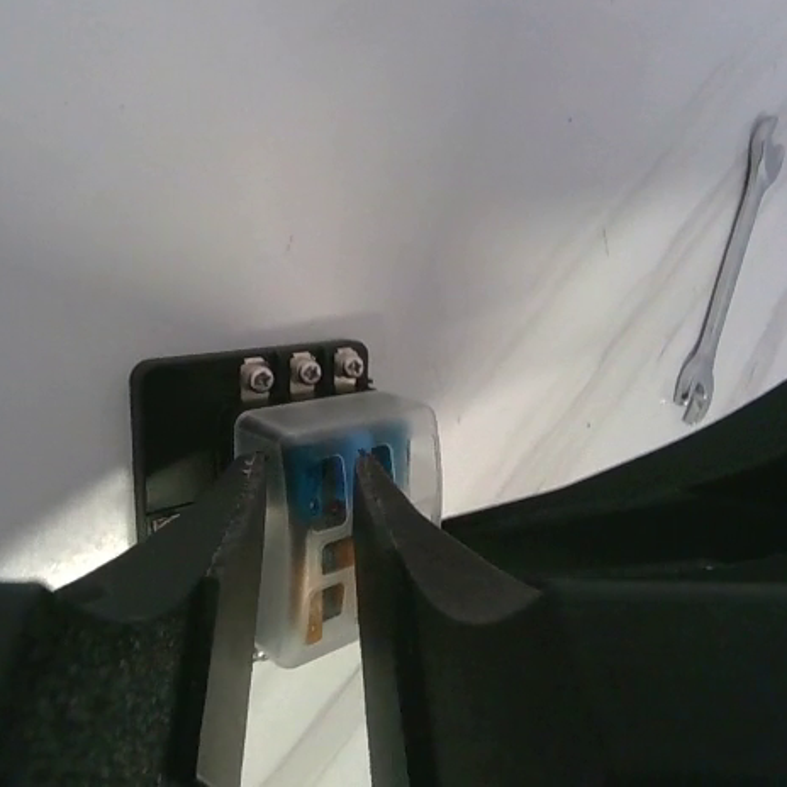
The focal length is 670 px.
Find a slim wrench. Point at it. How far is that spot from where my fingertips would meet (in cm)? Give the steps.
Where the fingertips would meet: pixel (282, 462), depth ≈ 15.0 cm
Slim wrench: pixel (725, 279), depth ≈ 34.7 cm
Forward = object depth - fingertip depth = 34.7 - 15.0 = 19.7 cm
Right of the fingertips ≈ 22.5 cm
Down from the fingertips ≈ -7.3 cm
Distance = sqrt(forward^2 + right^2 + down^2) = sqrt(19.7^2 + 22.5^2 + (-7.3)^2) = 30.8 cm
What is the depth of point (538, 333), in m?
0.247
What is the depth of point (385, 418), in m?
0.161
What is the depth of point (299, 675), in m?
0.198
